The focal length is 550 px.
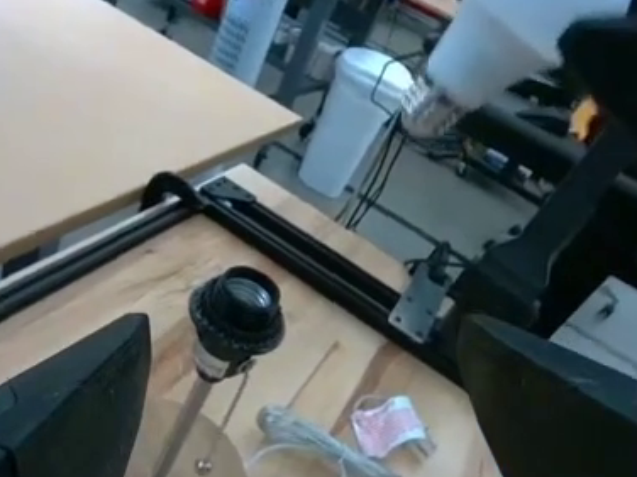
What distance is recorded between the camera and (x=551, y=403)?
0.08m

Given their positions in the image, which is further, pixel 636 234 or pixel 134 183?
pixel 636 234

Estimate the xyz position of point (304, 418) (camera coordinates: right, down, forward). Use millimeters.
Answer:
(-15, 167, 509)

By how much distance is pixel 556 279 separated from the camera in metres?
0.95

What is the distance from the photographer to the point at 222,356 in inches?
11.17

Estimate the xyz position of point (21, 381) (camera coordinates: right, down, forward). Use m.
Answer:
(-0.041, 0.020, 0.070)

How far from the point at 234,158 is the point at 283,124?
19.3 cm

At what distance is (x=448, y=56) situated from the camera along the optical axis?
22.7 centimetres

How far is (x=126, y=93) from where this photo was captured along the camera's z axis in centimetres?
90.1

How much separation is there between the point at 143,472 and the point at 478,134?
0.72 m

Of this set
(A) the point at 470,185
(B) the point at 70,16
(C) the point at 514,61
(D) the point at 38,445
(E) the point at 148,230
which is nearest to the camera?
(D) the point at 38,445

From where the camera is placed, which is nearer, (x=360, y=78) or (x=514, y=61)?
(x=514, y=61)

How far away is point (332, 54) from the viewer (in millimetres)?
2620

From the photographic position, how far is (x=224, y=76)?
1.14m

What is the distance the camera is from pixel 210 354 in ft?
0.95

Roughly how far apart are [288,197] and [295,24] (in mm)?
2138

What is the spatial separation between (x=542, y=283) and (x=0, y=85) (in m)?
0.77

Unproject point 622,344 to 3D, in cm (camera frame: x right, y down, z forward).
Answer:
(137.5, 48.4, 265.4)

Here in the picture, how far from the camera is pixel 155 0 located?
3.24m

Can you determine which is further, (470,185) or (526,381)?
(470,185)

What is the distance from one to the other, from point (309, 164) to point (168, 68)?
1.61 m

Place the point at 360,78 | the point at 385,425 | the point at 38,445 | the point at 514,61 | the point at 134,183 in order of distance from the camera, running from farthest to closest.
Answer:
the point at 360,78 > the point at 134,183 > the point at 385,425 > the point at 514,61 > the point at 38,445

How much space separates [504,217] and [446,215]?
50.7cm
